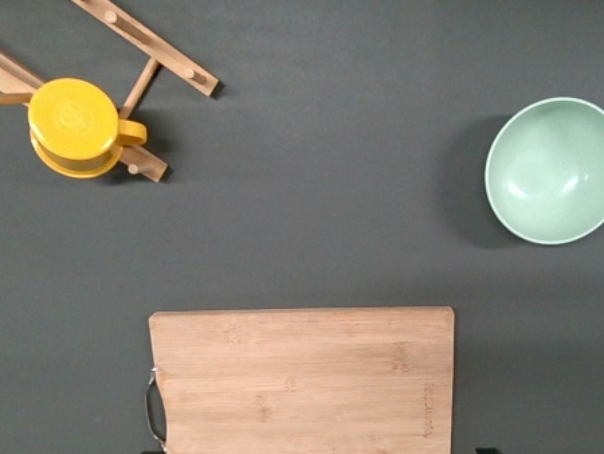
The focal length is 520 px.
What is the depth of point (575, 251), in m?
0.56
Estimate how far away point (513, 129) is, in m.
0.50
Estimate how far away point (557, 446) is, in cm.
61.2
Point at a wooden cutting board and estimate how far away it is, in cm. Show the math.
Position in the image: (295, 407)
Endpoints: (165, 409), (451, 403)
Span in pixels = √((451 − 165)² + (409 − 403)²) = 286 px
True span ≈ 32.4 cm
Depth = focal length × true span ÷ span in pixels = 520 × 32.4 ÷ 286 = 58.9 cm
